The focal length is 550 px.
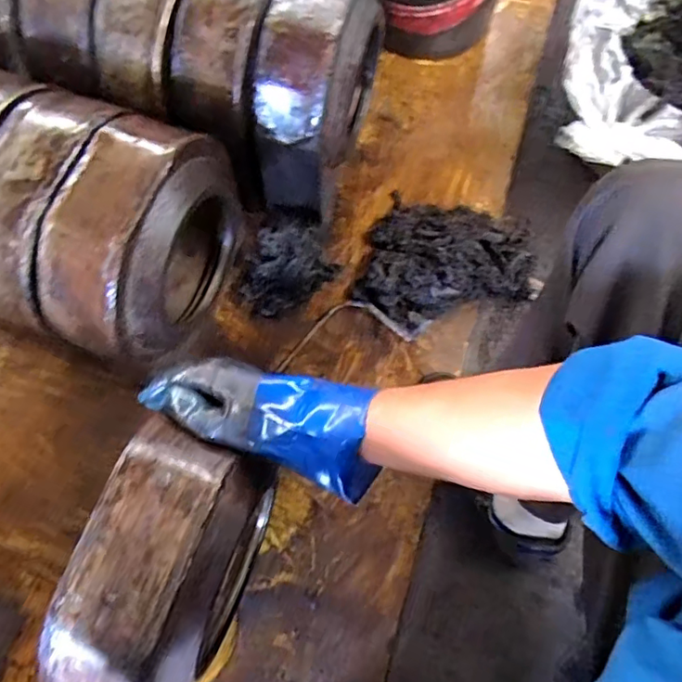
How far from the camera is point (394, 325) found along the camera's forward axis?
0.812 metres

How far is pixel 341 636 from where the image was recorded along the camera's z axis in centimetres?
71.0

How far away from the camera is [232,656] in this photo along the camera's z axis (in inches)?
27.70

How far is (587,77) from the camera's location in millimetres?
795

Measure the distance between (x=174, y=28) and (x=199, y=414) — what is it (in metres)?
0.490

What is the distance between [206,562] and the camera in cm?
47.0

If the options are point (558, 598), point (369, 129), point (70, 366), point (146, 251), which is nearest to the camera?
point (146, 251)

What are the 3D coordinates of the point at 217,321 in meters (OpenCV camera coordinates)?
(-0.189, -0.030, 0.843)

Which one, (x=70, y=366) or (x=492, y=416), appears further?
(x=70, y=366)

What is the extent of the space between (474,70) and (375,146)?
0.859 feet

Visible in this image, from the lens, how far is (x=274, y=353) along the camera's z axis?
823 millimetres

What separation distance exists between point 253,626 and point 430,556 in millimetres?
242

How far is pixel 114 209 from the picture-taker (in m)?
0.546

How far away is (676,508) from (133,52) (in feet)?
2.407

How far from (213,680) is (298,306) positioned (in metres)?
0.504

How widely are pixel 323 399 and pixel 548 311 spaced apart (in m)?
0.212

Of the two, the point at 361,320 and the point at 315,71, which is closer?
the point at 315,71

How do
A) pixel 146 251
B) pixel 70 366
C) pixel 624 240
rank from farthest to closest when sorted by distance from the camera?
pixel 70 366
pixel 146 251
pixel 624 240

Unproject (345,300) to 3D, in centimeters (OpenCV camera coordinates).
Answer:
(0.7, -6.3, 84.9)

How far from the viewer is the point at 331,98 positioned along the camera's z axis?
2.221 feet

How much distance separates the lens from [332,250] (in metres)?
0.897

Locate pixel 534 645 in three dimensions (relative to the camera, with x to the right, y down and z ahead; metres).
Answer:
(0.239, 0.374, 0.699)

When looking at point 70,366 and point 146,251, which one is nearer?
point 146,251
